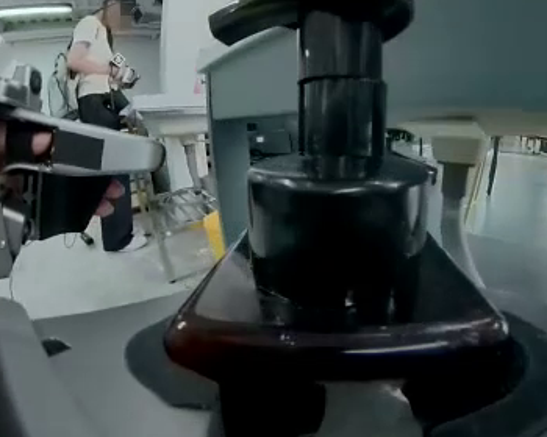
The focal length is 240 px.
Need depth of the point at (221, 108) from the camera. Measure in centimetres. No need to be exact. 33 centimetres
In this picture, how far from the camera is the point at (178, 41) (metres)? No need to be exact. 1.32 metres
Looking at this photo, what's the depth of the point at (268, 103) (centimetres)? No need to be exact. 24 centimetres
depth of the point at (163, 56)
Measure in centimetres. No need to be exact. 135 centimetres
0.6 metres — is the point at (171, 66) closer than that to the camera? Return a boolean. false
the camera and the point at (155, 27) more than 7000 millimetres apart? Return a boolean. false
